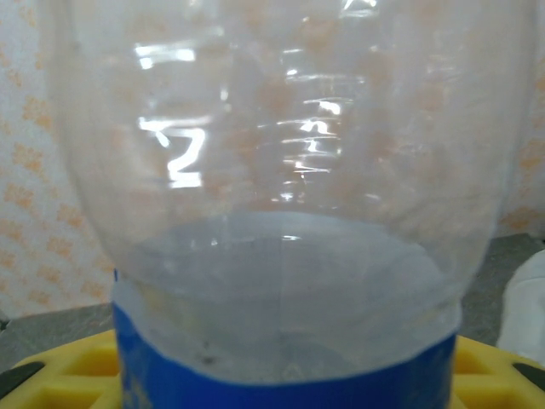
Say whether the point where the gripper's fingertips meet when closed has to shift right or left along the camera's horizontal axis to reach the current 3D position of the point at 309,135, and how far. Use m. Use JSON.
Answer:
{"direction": "right", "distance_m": 0.027}

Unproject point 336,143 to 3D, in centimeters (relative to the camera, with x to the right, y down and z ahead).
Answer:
(5.0, -4.8, 27.3)

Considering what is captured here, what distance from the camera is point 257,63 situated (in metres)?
0.26

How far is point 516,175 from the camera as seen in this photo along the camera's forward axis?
1.718 feet

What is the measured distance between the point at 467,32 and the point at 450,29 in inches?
0.66

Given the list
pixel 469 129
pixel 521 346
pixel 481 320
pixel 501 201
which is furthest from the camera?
pixel 501 201

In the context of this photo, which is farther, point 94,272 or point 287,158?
point 94,272

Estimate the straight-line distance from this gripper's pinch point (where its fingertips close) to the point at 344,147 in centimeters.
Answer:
20.4

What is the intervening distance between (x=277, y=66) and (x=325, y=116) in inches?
2.14

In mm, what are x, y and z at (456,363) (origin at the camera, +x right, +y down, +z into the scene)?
(39, 35, 71)

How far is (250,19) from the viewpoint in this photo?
251mm

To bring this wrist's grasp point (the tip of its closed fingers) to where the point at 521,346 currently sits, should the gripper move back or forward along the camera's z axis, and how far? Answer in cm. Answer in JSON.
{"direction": "forward", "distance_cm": 7.6}

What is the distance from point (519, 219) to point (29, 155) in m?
0.84

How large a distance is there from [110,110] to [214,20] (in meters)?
0.12

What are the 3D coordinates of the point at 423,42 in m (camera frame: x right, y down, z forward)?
(0.121, -0.130, 0.270)

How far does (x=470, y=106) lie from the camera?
296mm

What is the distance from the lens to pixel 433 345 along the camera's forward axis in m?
0.07

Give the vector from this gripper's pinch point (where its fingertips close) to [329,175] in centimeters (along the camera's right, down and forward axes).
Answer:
(4.3, -5.7, 18.2)

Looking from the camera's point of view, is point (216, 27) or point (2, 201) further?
point (2, 201)

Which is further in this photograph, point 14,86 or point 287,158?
point 14,86

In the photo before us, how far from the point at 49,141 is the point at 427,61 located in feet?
1.82

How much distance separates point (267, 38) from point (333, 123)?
8.2 centimetres

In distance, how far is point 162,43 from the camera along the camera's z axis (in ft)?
0.89

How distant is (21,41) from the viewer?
1.480 ft

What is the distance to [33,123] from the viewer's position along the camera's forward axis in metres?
0.52

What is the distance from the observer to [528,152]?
0.50 metres

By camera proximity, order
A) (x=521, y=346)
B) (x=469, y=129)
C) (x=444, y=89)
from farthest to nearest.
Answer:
(x=469, y=129)
(x=444, y=89)
(x=521, y=346)
